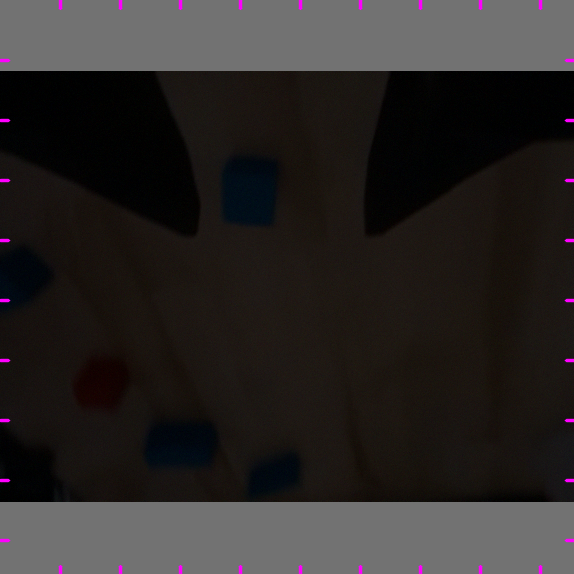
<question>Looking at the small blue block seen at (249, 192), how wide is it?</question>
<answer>2.9 cm</answer>
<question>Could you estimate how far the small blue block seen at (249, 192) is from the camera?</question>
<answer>20.8 cm</answer>
